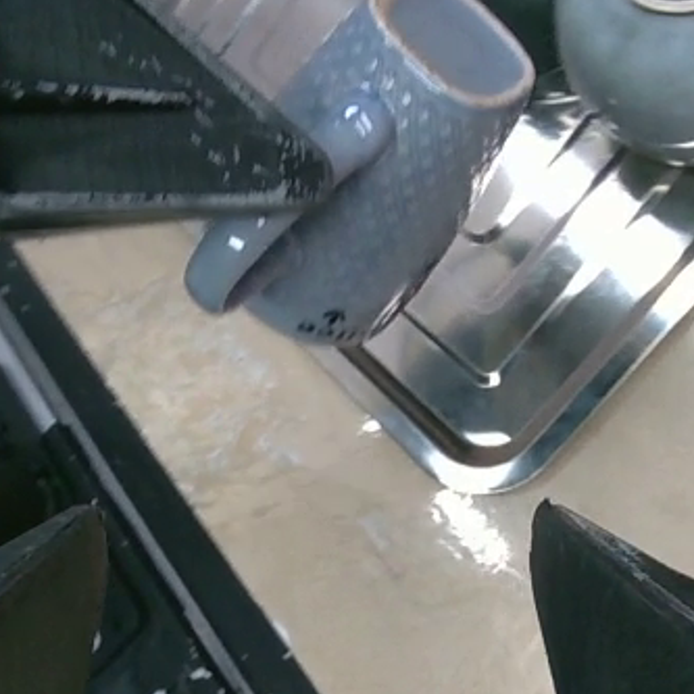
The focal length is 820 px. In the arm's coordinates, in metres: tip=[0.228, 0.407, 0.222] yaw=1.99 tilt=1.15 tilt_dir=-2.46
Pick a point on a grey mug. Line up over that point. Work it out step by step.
Grey mug: pixel (415, 90)
Spot straight below the gripper: (581, 559)
Gap right in the picture ~ 0.012 m (measured in the arm's xy plane; from this camera angle, the point appears left of the landing spot)
Gap up in the picture ~ 0.098 m
Picture right, in the arm's axes = (cos(yaw), sin(yaw)) = (cos(1.99), sin(1.99)) = (-0.407, 0.913)
Picture up, in the arm's axes = (-sin(yaw), cos(yaw)) = (-0.913, -0.407)
Move = gap right * picture right + gap up * picture up = 0.012 * (-0.407, 0.913) + 0.098 * (-0.913, -0.407) = (-0.094, -0.029) m
Goal = tip + move = (0.228, 0.407) + (-0.094, -0.029) = (0.134, 0.378) m
Distance to move = sqrt((-0.094)**2 + (-0.029)**2) = 0.098 m
Lined up before the move (within 0.02 m)? 0.098 >= 0.02, so no
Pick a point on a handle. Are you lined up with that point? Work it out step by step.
Handle: pixel (355, 130)
Spot straight below the gripper: (581, 559)
Gap right in the picture ~ -0.002 m
Gap up in the picture ~ 0.089 m
Picture right, in the arm's axes = (cos(yaw), sin(yaw)) = (cos(1.99), sin(1.99)) = (-0.407, 0.913)
Picture up, in the arm's axes = (-sin(yaw), cos(yaw)) = (-0.913, -0.407)
Move = gap right * picture right + gap up * picture up = -0.002 * (-0.407, 0.913) + 0.089 * (-0.913, -0.407) = (-0.080, -0.038) m
Goal = tip + move = (0.228, 0.407) + (-0.080, -0.038) = (0.148, 0.369) m
Distance to move = sqrt((-0.080)**2 + (-0.038)**2) = 0.089 m
Lined up (within 0.02 m)? 0.089 >= 0.02, so no
